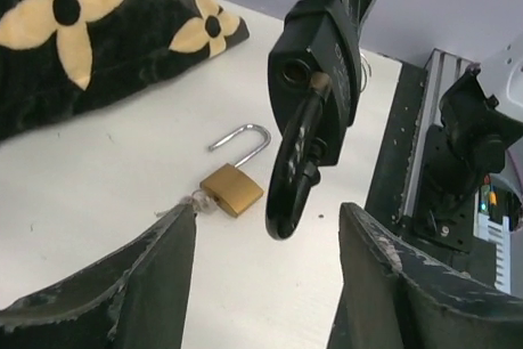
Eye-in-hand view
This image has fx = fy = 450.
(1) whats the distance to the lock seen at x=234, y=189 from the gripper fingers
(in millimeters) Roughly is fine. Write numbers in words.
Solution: Three hundred thirty-seven millimetres.
